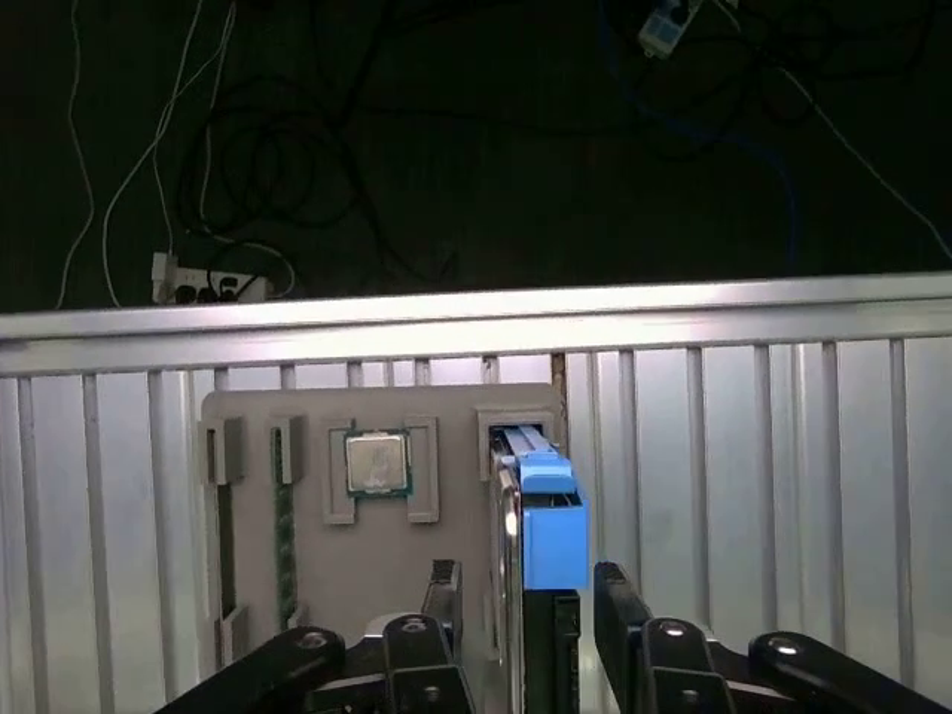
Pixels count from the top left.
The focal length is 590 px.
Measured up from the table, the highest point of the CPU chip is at 2.1cm.
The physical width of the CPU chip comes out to 3.4cm.
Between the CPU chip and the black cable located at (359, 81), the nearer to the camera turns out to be the CPU chip.
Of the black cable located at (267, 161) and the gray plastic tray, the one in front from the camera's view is the gray plastic tray.
